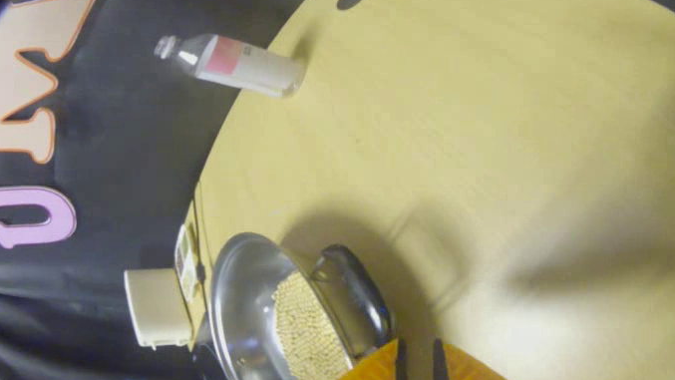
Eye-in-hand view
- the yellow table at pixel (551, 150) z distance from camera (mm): 159
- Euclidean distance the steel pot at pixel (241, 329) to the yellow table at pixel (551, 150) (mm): 364
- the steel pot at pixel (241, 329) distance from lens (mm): 331
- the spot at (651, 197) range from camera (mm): 108
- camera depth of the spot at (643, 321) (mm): 96
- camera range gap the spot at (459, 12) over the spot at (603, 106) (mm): 93
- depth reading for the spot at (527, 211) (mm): 165
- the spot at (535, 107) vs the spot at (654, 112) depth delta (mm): 61
